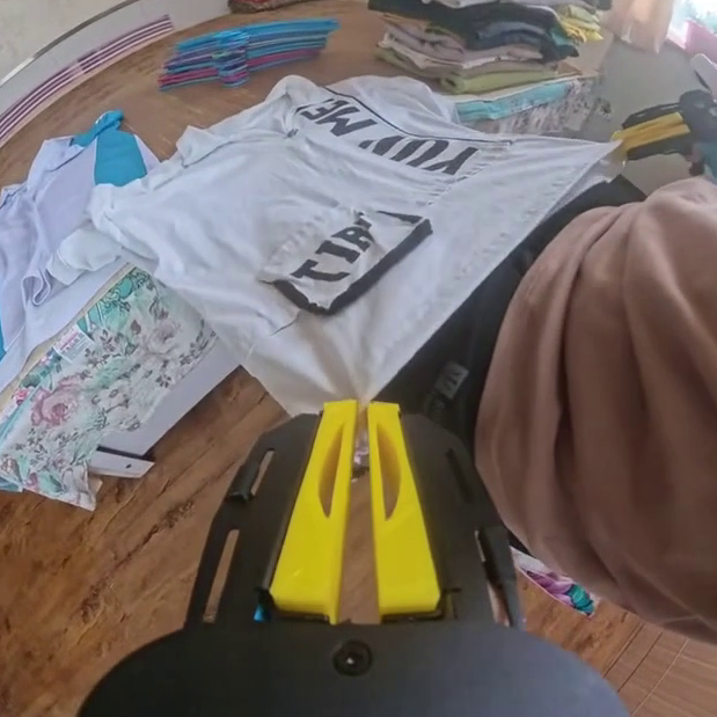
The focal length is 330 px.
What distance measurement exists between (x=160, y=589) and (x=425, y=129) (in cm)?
116.2

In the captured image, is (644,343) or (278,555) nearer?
(278,555)

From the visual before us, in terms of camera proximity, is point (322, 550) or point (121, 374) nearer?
point (322, 550)

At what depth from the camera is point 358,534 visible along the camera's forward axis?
2.302ft

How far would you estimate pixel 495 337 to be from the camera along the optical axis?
0.210 meters

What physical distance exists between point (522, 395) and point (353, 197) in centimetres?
29.3

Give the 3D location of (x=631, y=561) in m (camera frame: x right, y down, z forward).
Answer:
(0.145, 0.101, 0.112)

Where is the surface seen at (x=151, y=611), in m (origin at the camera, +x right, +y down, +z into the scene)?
(-0.570, 0.654, 0.597)

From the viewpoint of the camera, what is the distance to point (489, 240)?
247mm

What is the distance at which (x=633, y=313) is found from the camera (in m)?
0.138

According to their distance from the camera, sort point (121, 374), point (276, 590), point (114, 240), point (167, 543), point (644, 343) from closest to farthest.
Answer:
point (276, 590) → point (644, 343) → point (114, 240) → point (121, 374) → point (167, 543)

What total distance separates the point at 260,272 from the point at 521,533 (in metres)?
0.324

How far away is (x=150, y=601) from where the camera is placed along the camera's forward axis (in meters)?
0.608

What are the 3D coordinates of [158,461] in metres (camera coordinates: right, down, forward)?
(-0.549, 0.265, 0.763)

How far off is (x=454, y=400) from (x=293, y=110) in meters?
0.563

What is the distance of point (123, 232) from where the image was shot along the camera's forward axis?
33.8 centimetres

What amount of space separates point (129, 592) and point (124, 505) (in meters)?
0.251

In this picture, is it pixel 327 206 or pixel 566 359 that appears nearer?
pixel 566 359

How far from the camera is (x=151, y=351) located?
1.572 ft

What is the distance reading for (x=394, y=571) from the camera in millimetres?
60

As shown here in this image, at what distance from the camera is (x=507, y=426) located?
187 mm

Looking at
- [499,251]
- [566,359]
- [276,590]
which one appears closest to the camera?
[276,590]
